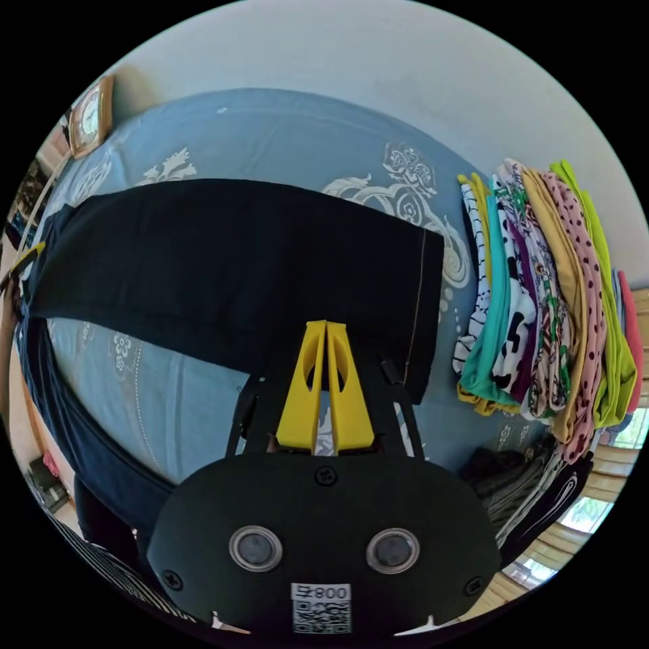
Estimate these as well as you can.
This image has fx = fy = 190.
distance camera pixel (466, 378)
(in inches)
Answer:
Approximately 6.9 in.
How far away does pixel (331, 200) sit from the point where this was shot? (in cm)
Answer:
It's roughly 20.8 cm from the lens.
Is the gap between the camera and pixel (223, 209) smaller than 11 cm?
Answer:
Nope.
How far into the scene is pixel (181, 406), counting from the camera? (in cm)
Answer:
Estimated at 17.2 cm.
